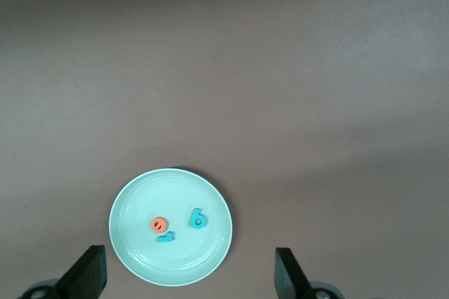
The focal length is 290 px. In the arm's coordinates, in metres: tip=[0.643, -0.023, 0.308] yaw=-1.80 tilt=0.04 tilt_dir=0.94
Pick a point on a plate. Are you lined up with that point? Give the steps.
Plate: at (177, 256)
Going straight down, the gripper lands at: (211, 166)
Offset right in the picture ≈ -0.059 m
Offset up in the picture ≈ -0.155 m
Picture right, in the arm's axes = (cos(yaw), sin(yaw)) = (cos(-1.80), sin(-1.80)) = (-0.227, -0.974)
Picture up, in the arm's axes = (-sin(yaw), cos(yaw)) = (0.974, -0.227)
Move = offset right × picture right + offset up × picture up = -0.059 × (-0.227, -0.974) + (-0.155) × (0.974, -0.227) = (-0.138, 0.093) m
Target = tip + move = (0.643, -0.023) + (-0.138, 0.093) = (0.505, 0.070) m
Length of the move = √((-0.138)² + 0.093²) = 0.166 m
Lined up (within 0.02 m)? 0.166 ≥ 0.02, so no
